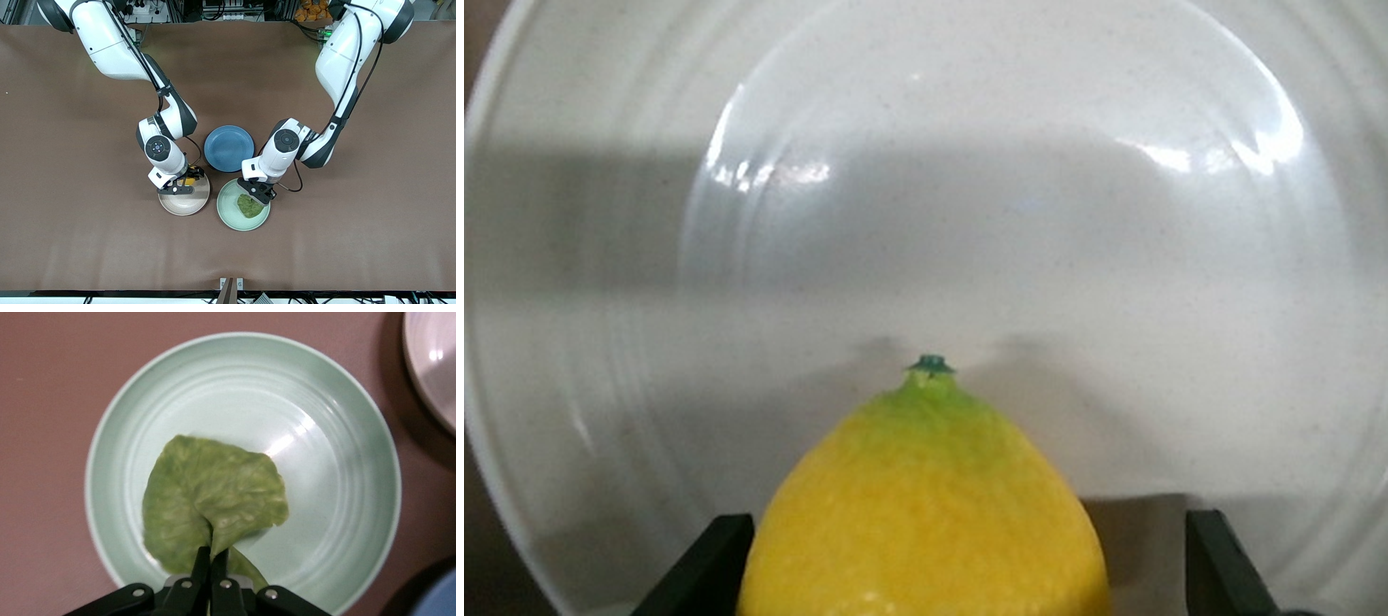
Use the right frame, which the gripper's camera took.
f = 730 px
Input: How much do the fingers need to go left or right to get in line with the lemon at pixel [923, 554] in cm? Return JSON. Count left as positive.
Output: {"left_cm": 0.3}
